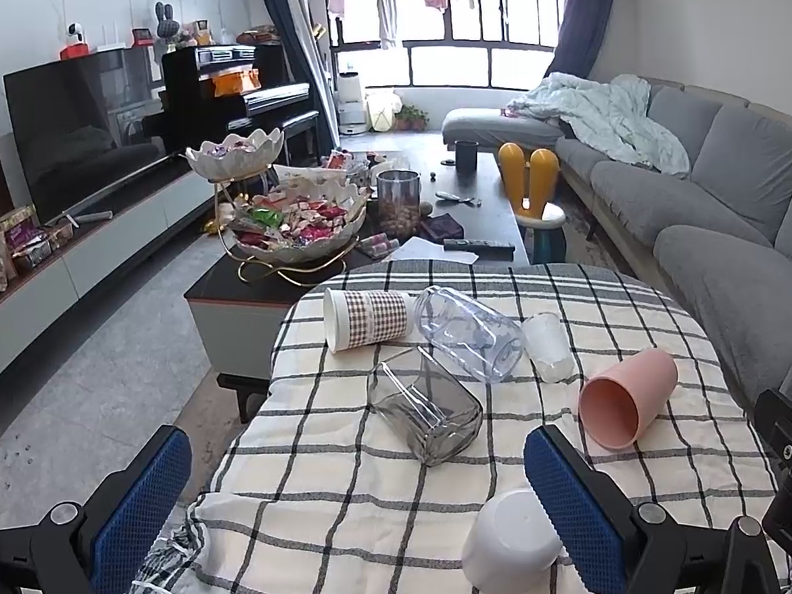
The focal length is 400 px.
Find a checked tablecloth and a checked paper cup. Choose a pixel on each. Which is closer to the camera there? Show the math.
Checked tablecloth: pixel (362, 525), depth ≈ 28.6 cm
Checked paper cup: pixel (365, 319), depth ≈ 42.9 cm
Comparison: 28.6 < 42.9
Closer: checked tablecloth
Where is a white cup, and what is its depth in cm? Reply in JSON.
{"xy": [509, 541], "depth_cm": 20.2}
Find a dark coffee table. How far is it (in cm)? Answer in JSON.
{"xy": [491, 221], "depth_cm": 96.7}
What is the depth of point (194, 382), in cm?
114.6
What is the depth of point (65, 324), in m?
1.282
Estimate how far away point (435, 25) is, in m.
3.573
